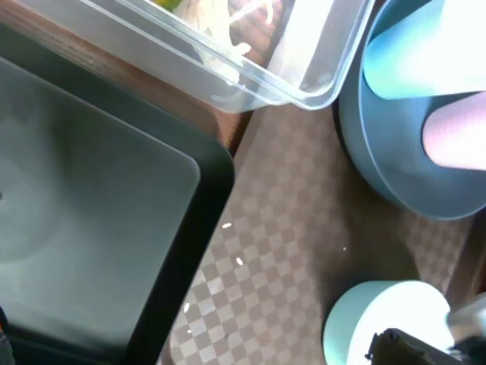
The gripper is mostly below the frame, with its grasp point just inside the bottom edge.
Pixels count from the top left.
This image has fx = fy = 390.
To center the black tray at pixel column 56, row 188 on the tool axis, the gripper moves 9.0 centimeters to the left and 2.7 centimeters down.
